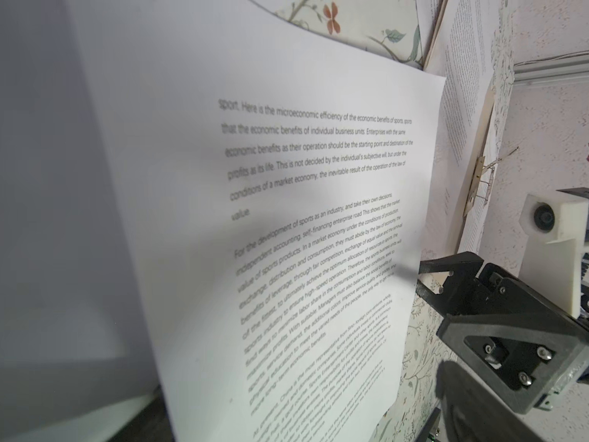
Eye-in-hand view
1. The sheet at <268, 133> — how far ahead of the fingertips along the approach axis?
The approach depth from the fingertips to the sheet at <268, 133> is about 4.4 centimetres.
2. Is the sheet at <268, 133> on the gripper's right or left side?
With the gripper as reference, the sheet at <268, 133> sits to the left.
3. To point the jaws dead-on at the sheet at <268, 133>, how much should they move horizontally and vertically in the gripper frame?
In the gripper's frame, pointing the fingers straight at the sheet at <268, 133> calls for a shift of 2.2 centimetres left and 7.3 centimetres up.
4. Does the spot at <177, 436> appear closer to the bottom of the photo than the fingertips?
Yes.
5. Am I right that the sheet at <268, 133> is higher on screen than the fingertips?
Yes.
